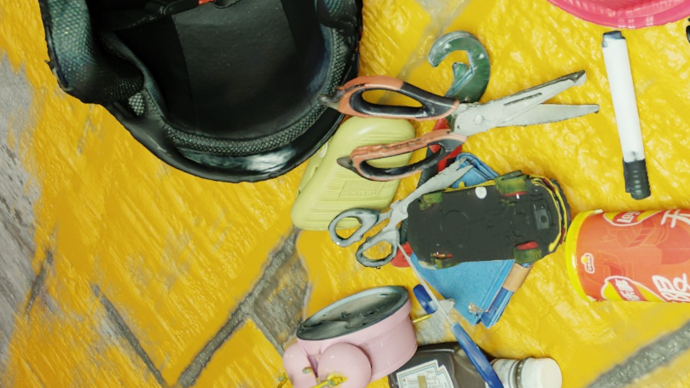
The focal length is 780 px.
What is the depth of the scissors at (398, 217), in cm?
70.6
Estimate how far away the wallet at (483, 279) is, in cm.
70.0
